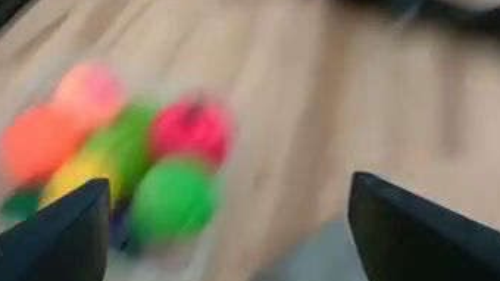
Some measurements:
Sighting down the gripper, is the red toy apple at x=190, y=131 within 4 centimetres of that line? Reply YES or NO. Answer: NO.
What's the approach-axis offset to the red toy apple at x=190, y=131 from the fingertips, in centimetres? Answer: 20.2 centimetres.
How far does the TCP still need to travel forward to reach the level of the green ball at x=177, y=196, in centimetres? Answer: 15.4 centimetres.
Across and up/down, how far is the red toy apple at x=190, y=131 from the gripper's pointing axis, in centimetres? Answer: Left 0.7 centimetres and down 6.6 centimetres.
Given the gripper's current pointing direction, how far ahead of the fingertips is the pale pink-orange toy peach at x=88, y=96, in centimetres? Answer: 24.1 centimetres.
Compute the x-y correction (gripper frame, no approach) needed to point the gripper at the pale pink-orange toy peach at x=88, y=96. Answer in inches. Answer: Left 3.2 inches and down 2.1 inches.
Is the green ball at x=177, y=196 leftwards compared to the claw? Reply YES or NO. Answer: YES.
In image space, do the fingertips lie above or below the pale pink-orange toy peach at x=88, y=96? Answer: Below.
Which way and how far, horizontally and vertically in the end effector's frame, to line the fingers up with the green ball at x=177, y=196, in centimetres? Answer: Left 1.5 centimetres and down 8.8 centimetres.
